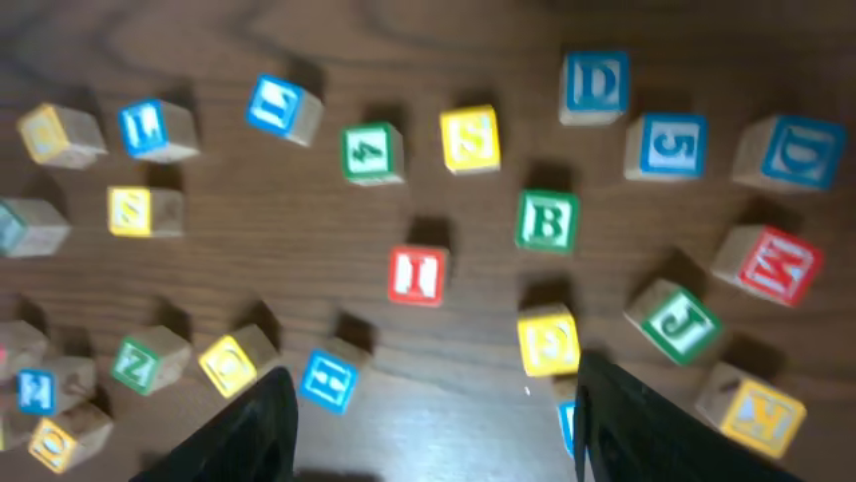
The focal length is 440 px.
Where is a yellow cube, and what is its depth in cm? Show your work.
Pixel: (468, 125)
Edges: (467, 109), (474, 171)
Apparent span = sqrt((474 - 467)^2 + (171 - 109)^2) = 62 px
Physical span: about 3.4 cm
Depth = focal length * physical span / apparent span = 440 * 3.4 / 62 = 24.1 cm
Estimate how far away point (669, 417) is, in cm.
6.5
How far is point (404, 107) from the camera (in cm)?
27.4
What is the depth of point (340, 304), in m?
0.29
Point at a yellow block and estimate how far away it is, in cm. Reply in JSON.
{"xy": [765, 415], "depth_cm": 21.7}
